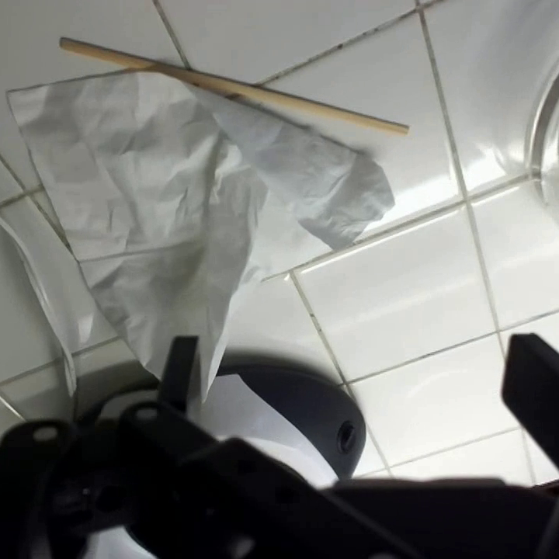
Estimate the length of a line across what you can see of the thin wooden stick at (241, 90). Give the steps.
Real size ≈ 18.3 cm
Opposite edges: (59, 44), (407, 132)
Size in pixels = √((407 − 59)² + (132 − 44)²) = 359 px
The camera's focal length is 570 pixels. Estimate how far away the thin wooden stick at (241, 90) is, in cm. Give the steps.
Depth = focal length × real size ÷ size in pixels = 570 × 18.3 ÷ 359 = 29.1 cm
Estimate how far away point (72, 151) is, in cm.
30.7
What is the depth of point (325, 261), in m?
0.354
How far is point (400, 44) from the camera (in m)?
0.280
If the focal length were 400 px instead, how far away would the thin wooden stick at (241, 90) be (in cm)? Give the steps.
Depth = focal length × real size ÷ size in pixels = 400 × 18.3 ÷ 359 = 20.4 cm
